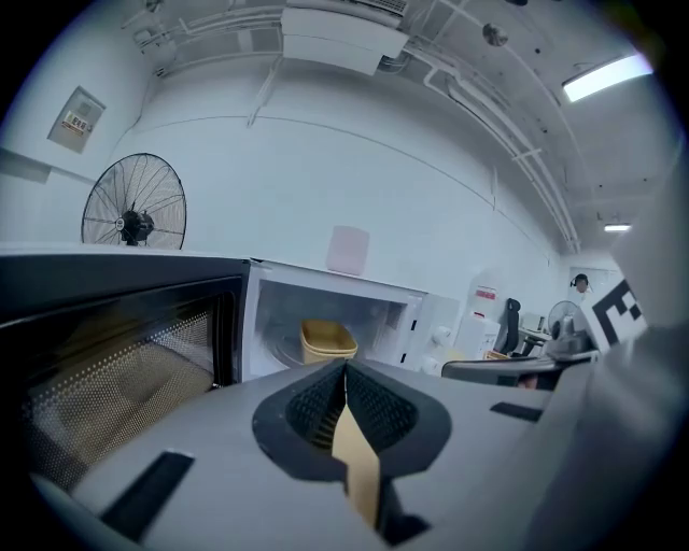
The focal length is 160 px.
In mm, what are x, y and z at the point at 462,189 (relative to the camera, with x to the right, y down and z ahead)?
(1307, -968, 1430)

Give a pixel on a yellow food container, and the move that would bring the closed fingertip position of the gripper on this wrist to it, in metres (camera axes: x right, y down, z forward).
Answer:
[326,340], offset (-0.054, 0.117, 0.311)

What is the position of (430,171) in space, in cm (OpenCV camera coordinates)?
(85.3, -105.0, 133.0)

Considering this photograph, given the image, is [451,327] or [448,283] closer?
[451,327]

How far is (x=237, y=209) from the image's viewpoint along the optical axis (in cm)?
99.8

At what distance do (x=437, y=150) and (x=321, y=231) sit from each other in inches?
61.77

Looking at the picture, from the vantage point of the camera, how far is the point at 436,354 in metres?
0.32

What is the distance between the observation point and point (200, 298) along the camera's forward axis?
0.404 ft

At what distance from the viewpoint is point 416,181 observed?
4.262ft

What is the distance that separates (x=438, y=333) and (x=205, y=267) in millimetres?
390

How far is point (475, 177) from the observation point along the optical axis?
4.772 ft

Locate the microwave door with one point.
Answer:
(108, 355)

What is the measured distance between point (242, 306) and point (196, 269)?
11.5 centimetres

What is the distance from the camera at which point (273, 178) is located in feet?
3.44

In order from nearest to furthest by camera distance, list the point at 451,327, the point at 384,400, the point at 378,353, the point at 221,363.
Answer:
1. the point at 384,400
2. the point at 221,363
3. the point at 451,327
4. the point at 378,353

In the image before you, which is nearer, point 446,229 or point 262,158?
point 262,158

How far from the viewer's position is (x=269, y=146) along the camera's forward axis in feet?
3.41

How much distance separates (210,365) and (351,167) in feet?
4.75

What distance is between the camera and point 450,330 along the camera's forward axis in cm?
30.3
